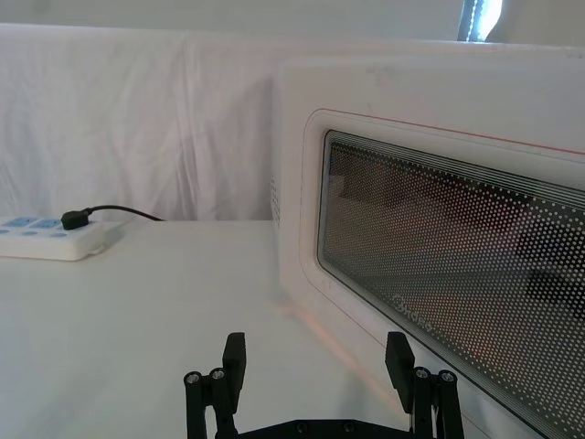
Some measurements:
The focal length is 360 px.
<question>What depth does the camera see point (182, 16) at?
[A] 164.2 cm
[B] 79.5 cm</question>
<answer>B</answer>
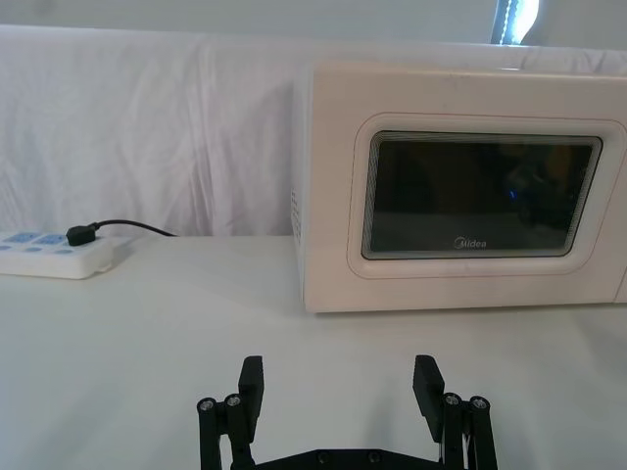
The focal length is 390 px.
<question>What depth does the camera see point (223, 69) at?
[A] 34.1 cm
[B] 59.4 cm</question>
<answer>B</answer>
